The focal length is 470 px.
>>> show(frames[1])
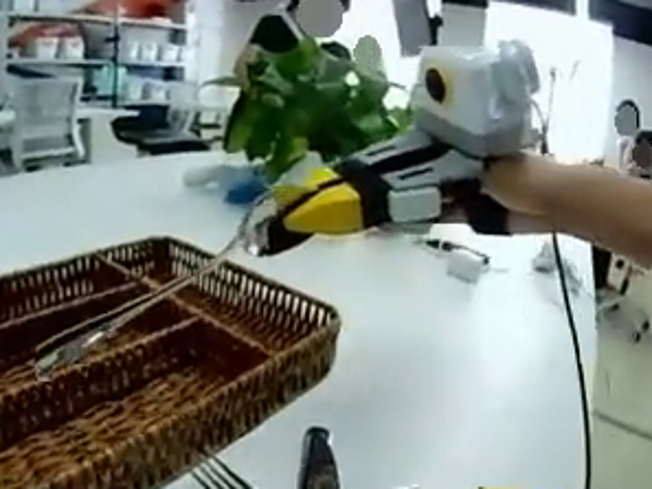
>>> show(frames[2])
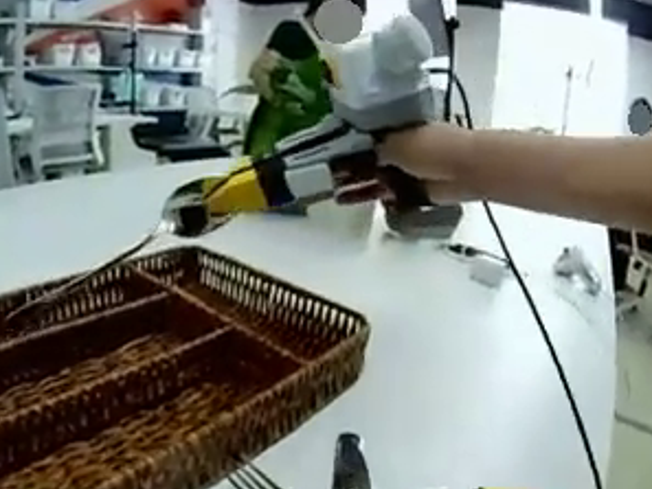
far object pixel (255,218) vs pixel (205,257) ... Pixel (255,218)
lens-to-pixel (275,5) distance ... 580.5 cm
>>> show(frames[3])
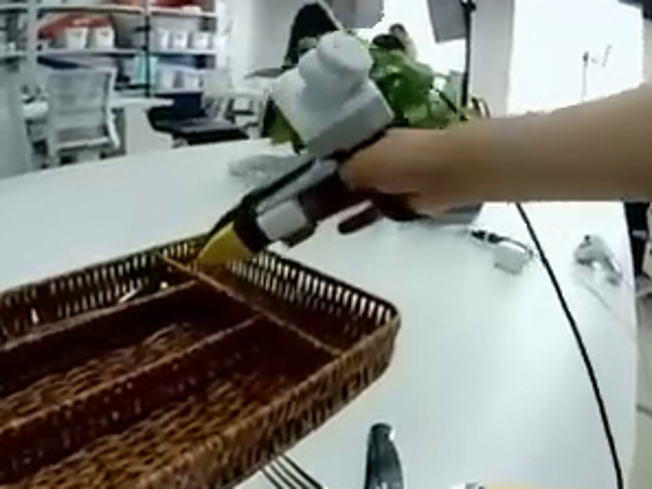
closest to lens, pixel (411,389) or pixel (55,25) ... Pixel (411,389)
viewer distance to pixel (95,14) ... 377.7 cm
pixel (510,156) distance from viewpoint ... 28.5 cm
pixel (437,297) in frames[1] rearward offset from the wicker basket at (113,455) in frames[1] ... 40.4 cm
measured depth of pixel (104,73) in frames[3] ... 249.7 cm
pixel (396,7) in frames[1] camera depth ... 217.0 cm
